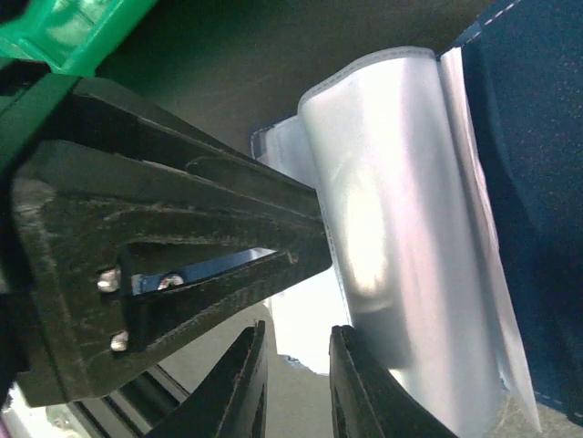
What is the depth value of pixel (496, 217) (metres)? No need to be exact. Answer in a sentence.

Pixel (496, 217) sits 0.10 metres from the camera.

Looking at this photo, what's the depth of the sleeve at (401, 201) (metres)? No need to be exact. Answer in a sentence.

Measured from the camera, the sleeve at (401, 201) is 0.09 metres away.

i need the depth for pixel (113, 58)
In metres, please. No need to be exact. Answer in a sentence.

The depth of pixel (113, 58) is 0.21 metres.

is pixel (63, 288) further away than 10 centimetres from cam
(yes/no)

No

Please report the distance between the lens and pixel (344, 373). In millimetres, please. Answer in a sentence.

Pixel (344, 373) lies at roughly 70 millimetres from the camera.

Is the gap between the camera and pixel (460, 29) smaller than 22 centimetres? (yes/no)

Yes

